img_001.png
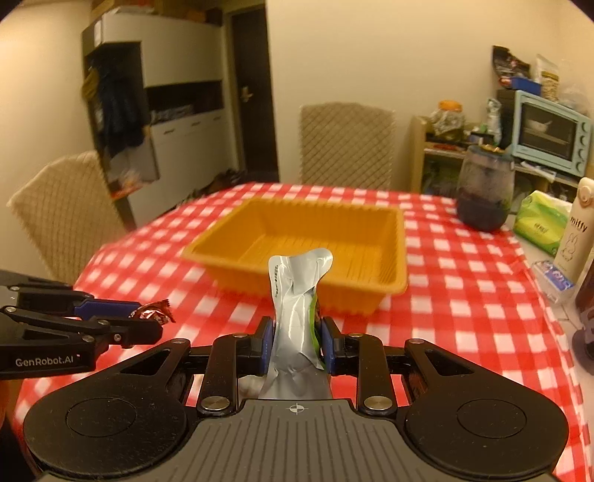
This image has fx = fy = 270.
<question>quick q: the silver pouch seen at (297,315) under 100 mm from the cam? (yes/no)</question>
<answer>No</answer>
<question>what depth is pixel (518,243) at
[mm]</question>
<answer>Approximately 420 mm</answer>
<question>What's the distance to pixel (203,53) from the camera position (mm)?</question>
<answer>Approximately 2226 mm</answer>
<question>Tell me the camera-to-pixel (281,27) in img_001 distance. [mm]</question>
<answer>Approximately 1088 mm</answer>
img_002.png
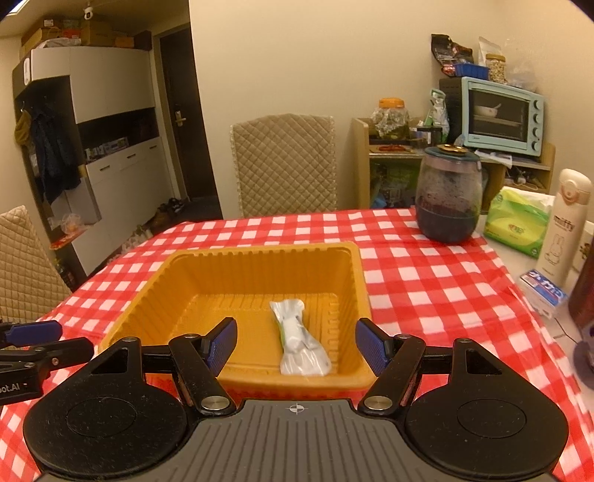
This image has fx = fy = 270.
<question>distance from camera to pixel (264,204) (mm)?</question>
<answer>Approximately 1178 mm</answer>
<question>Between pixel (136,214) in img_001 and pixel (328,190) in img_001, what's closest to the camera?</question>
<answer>Pixel (328,190) in img_001</answer>
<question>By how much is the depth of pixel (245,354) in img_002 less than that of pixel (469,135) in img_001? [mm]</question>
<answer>601 mm</answer>
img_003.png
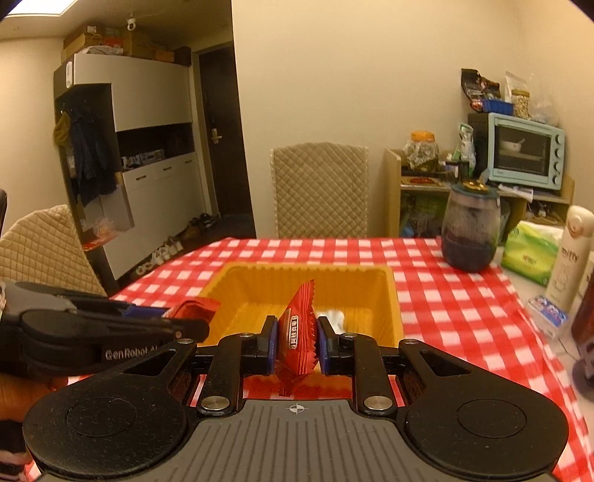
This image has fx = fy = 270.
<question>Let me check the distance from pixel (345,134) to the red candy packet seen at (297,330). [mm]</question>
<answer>Approximately 1323 mm</answer>
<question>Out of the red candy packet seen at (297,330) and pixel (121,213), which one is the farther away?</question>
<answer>Pixel (121,213)</answer>
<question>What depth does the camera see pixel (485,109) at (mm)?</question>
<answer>Approximately 842 mm</answer>
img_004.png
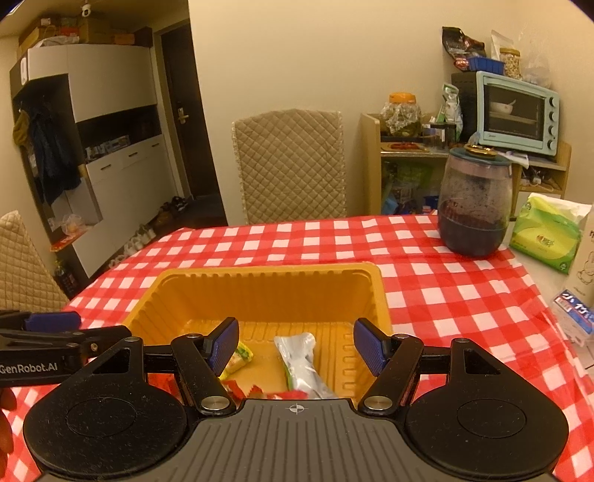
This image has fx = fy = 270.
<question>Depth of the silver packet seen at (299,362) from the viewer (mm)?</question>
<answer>Approximately 245 mm</answer>
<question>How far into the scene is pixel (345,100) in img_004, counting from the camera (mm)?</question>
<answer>Approximately 1070 mm</answer>
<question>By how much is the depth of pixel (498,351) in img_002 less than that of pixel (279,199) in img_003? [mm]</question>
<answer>978 mm</answer>
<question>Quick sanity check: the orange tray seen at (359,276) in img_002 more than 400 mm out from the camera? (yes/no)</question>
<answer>No</answer>
